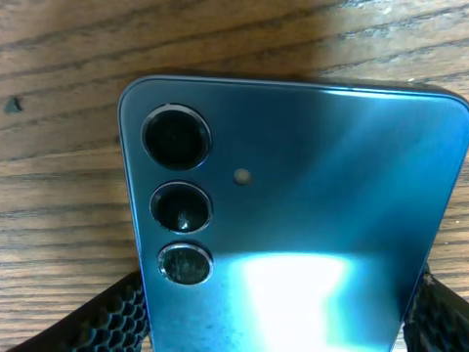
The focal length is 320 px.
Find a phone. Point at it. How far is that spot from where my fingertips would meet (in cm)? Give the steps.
Where the fingertips would meet: at (261, 289), depth ≈ 9.5 cm
Phone: at (293, 174), depth ≈ 7.2 cm
Ahead = object depth − fingertip depth = 7.2 − 9.5 = -2.3 cm
Right of the fingertips ≈ 0.8 cm
Down from the fingertips ≈ -3.4 cm
Straight-line distance = √(ahead² + right² + down²) = √((-2.3)² + 0.8² + (-3.4)²) = 4.2 cm
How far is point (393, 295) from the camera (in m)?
0.088
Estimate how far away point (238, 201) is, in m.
0.075
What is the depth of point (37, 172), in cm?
7.9
